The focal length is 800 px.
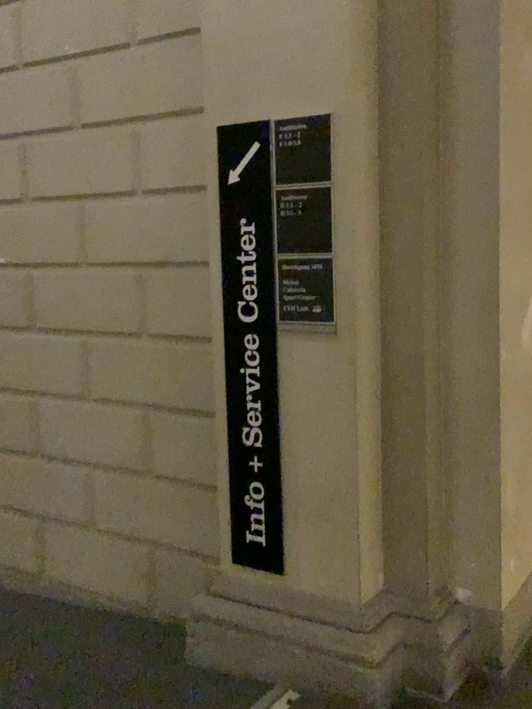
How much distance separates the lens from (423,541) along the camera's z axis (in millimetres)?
2724

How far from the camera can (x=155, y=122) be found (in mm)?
2963

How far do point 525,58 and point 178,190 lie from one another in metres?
1.28

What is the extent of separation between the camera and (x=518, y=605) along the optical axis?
2.82m

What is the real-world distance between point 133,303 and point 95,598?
4.24 ft

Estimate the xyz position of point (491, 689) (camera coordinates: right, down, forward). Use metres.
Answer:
(0.71, 1.05, 2.61)

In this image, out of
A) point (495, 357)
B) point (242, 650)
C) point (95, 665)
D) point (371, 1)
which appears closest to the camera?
point (371, 1)

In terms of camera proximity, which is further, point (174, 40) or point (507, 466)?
point (174, 40)

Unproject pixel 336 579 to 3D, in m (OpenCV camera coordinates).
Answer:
(0.23, 0.72, 2.62)

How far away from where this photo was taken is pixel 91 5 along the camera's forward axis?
121 inches

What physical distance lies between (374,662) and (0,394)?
6.70 feet

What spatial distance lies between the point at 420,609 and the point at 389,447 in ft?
1.77

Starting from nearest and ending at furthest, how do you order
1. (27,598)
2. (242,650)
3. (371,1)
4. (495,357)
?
(371,1) < (495,357) < (242,650) < (27,598)

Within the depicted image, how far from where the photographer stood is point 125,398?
322 centimetres

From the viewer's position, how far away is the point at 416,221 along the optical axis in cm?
256

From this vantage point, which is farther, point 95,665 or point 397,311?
point 95,665

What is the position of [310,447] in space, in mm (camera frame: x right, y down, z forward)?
(141, 292, 2564)

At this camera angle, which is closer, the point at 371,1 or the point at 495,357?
the point at 371,1

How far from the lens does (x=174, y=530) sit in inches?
125

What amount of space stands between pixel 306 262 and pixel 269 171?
32cm

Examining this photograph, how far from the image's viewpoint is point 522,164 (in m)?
2.52

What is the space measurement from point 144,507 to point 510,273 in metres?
1.68

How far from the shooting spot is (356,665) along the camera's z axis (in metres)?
2.55
